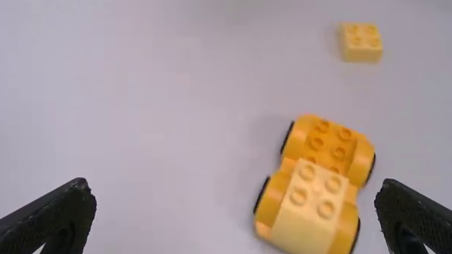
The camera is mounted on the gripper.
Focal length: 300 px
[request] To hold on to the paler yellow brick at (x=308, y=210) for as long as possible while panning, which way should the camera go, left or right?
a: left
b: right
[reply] b
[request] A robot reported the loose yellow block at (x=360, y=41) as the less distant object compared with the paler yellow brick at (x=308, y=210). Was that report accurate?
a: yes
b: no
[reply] b
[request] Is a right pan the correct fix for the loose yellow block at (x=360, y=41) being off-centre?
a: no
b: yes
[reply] b
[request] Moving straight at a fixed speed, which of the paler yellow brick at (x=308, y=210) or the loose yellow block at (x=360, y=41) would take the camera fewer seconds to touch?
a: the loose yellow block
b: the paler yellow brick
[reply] b
